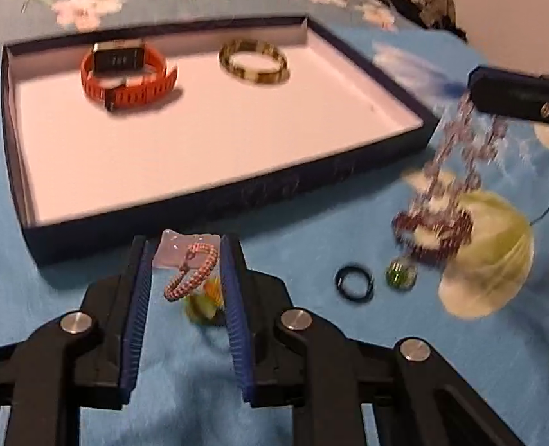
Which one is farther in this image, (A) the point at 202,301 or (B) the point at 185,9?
(B) the point at 185,9

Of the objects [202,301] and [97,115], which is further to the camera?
[97,115]

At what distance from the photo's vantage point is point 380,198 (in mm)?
262

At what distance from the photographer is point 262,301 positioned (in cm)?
9.7

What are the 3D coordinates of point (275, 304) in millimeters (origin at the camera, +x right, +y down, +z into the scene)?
(1, 20, 96)

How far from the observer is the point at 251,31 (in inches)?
13.55

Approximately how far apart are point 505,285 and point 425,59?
0.323 m

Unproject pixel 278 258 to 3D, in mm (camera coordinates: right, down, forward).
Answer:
(3, 19, 211)

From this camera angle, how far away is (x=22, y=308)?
0.496 ft

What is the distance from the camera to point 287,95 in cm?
31.3

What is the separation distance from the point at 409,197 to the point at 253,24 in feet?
0.713

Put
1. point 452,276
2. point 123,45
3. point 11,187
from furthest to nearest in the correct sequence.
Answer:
1. point 123,45
2. point 452,276
3. point 11,187

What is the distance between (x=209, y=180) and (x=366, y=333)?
0.126 meters

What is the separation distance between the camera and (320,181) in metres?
0.244

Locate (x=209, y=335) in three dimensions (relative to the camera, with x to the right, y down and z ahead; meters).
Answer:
(-0.027, 0.052, 0.174)

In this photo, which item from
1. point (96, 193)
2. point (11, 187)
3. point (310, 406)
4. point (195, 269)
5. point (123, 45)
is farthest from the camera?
point (123, 45)

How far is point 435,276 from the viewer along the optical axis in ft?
0.757

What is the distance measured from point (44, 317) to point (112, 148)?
0.120 metres

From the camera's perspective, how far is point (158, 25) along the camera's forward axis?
291 millimetres

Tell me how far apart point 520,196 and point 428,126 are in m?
0.119

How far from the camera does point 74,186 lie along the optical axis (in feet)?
0.663

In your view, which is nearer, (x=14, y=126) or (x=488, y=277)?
(x=14, y=126)

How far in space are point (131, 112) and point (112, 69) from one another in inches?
2.12
